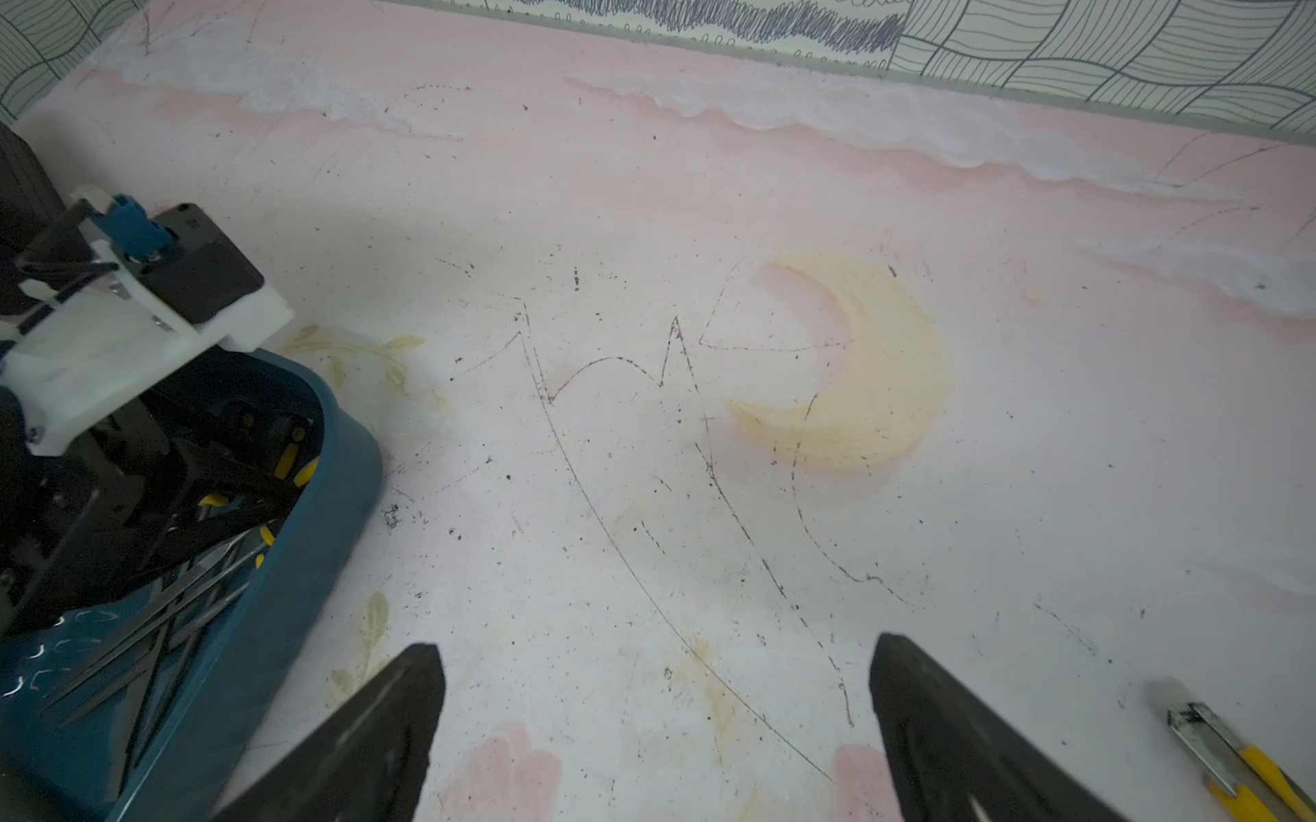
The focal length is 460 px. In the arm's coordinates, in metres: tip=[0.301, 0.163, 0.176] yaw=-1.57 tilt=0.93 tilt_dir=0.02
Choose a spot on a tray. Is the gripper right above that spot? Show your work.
Tray: at (314, 568)
Going straight down, the gripper lands at: (663, 656)
Gap right in the picture ≈ -0.178 m
Gap up in the picture ≈ 0.036 m
Picture right, in the arm's axes = (cos(yaw), sin(yaw)) = (cos(-1.57), sin(-1.57)) = (0.001, -1.000)
Picture up, in the arm's axes = (-sin(yaw), cos(yaw)) = (1.000, 0.001)
Move = gap right · picture right + gap up · picture up = -0.178 · (0.001, -1.000) + 0.036 · (1.000, 0.001) = (0.036, 0.178) m
Goal = tip + move = (0.301, 0.163) + (0.036, 0.178) = (0.337, 0.341) m
Distance to move = √(0.036² + 0.178²) = 0.182 m
Lined up (within 0.02 m)? 0.182 ≥ 0.02, so no
